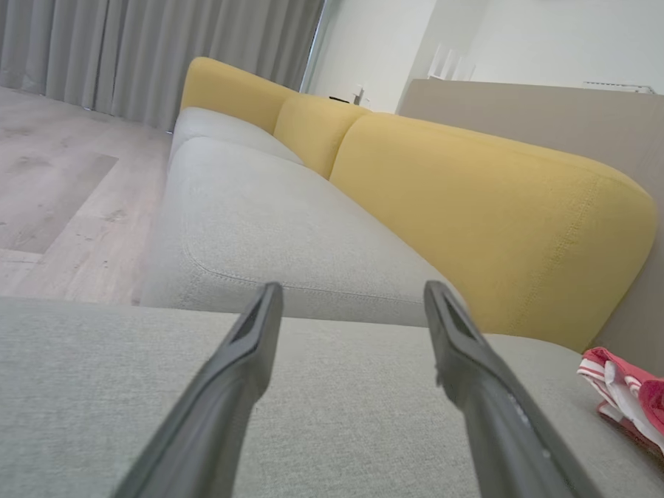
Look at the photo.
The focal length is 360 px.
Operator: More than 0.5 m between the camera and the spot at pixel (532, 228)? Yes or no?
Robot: Yes.
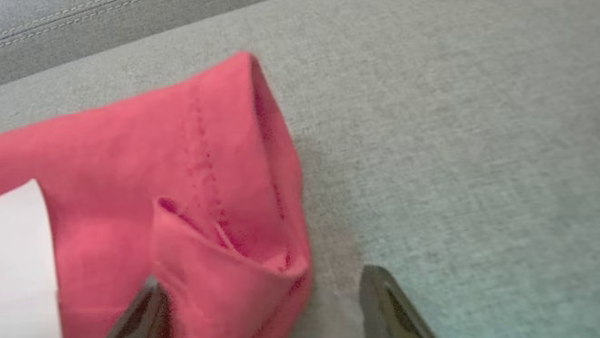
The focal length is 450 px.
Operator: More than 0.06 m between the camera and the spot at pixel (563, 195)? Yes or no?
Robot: Yes.
